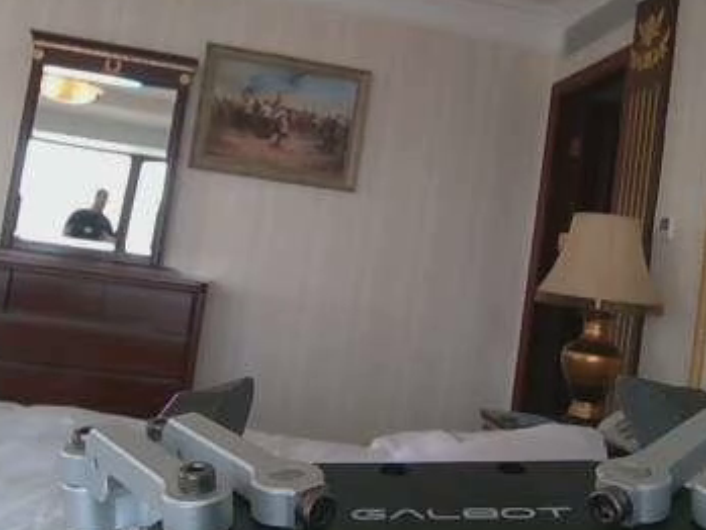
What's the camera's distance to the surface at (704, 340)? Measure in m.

2.41

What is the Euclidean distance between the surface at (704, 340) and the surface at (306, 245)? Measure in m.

1.91

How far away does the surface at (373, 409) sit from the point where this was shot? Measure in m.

3.82

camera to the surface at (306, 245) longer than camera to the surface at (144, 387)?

Yep

